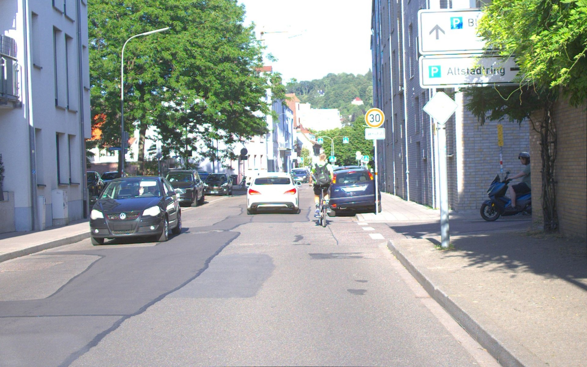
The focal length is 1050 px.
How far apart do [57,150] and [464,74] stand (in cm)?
1601

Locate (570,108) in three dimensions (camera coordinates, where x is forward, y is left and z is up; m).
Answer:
(17.88, -4.77, 1.21)

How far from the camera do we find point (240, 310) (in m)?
11.9

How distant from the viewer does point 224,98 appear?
5753 centimetres

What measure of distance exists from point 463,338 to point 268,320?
2.30 m

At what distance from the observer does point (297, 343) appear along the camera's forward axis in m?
9.59

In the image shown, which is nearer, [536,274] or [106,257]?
[536,274]

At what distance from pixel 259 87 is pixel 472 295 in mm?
52223

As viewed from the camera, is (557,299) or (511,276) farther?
(511,276)

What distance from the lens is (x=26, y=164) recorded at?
27.1m

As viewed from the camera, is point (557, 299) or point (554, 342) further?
point (557, 299)

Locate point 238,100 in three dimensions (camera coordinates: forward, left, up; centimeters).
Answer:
(5719, 288, 431)

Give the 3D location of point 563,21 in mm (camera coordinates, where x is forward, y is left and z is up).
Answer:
(9908, -2574, 1488)

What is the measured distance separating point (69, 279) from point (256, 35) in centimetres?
4872

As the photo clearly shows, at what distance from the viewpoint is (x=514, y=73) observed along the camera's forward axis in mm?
16631

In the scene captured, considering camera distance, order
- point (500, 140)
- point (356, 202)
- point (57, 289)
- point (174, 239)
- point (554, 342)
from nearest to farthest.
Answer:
point (554, 342) < point (57, 289) < point (174, 239) < point (500, 140) < point (356, 202)

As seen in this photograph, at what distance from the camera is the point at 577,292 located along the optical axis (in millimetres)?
11247

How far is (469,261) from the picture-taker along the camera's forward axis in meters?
15.2

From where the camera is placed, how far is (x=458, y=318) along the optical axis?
1105cm

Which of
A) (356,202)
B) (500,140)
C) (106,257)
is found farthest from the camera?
(356,202)

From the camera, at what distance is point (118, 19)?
56221 mm

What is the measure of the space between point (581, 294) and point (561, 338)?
256 centimetres

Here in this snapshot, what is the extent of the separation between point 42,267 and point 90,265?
861 mm
